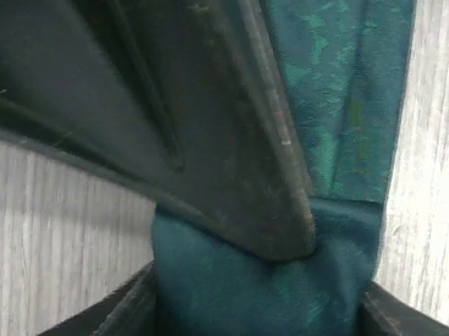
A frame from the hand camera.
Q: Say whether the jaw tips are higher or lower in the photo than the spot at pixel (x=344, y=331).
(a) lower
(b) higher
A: (b) higher
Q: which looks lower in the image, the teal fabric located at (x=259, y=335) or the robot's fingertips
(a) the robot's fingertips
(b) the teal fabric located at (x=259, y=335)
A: (b) the teal fabric located at (x=259, y=335)
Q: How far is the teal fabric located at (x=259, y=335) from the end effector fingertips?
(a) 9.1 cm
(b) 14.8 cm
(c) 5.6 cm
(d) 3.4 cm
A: (d) 3.4 cm
